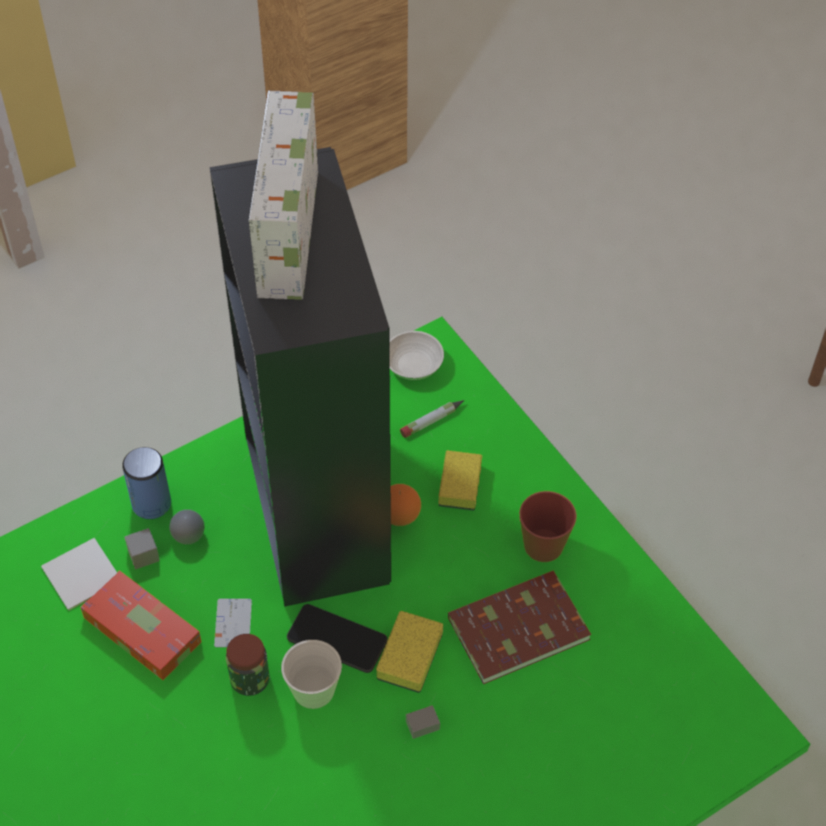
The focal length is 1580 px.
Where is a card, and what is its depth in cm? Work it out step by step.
Pixel: (231, 619)
Edges: (232, 638), (234, 599)
Size in pixels = sqrt((234 - 232)^2 + (638 - 599)^2) = 39 px
Physical size ≈ 6.5 cm
Distance = focal length * physical size / size in pixels = 1580 * 6.5 / 39 = 263.3 cm
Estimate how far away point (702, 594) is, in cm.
327.7
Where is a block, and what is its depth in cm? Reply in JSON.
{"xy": [422, 722], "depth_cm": 238.6}
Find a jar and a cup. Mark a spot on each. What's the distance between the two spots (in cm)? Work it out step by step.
Jar: at (247, 664), depth ≈ 236.1 cm
Cup: at (311, 672), depth ≈ 245.8 cm
Difference across the image ≈ 9.4 cm
Depth difference = 245.8 - 236.1 = 9.7 cm
Total distance = sqrt(difference across the image^2 + depth difference^2) = sqrt(9.4^2 + 9.7^2) = 13.5 cm
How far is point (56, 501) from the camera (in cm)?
340.2
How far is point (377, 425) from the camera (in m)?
2.20
